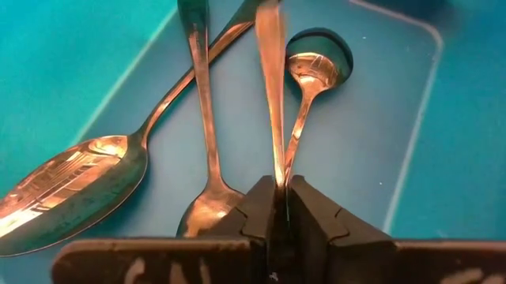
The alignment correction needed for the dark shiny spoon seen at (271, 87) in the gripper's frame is 2 mm to the left and 35 mm up.
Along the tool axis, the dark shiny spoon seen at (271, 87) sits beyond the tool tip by 44 mm.
